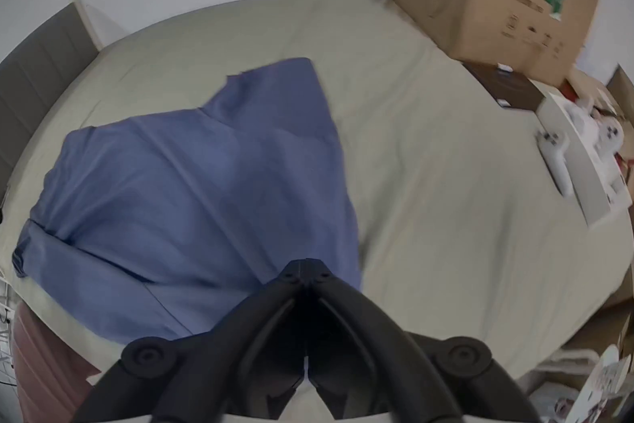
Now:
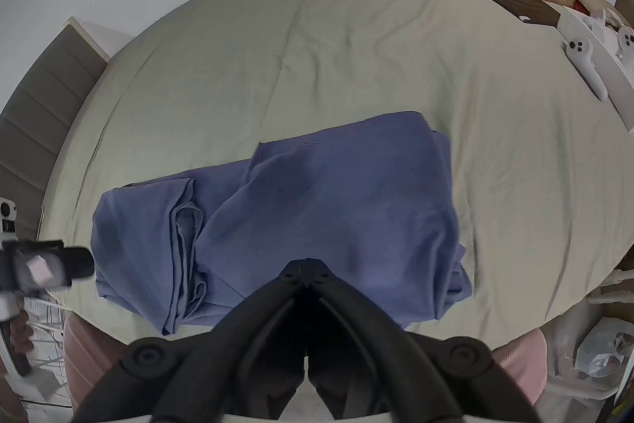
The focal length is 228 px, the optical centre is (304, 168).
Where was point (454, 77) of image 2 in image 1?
[406, 169]
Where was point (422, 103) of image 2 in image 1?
[365, 194]
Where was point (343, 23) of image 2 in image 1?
[316, 85]
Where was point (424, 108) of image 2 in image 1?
[364, 200]
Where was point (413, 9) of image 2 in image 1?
[390, 81]
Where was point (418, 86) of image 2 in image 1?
[365, 174]
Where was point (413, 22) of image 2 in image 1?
[385, 97]
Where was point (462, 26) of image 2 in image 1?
[434, 108]
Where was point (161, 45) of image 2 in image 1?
[149, 55]
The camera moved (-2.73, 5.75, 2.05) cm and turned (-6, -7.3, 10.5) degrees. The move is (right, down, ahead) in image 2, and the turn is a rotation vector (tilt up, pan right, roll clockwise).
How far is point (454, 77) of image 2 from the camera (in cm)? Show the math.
In image 1: (406, 169)
Lens distortion: too large to triangulate
Estimated depth ≈ 22.1 cm
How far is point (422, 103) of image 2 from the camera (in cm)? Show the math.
In image 1: (365, 194)
Lens distortion: too large to triangulate
Estimated depth ≈ 21.8 cm
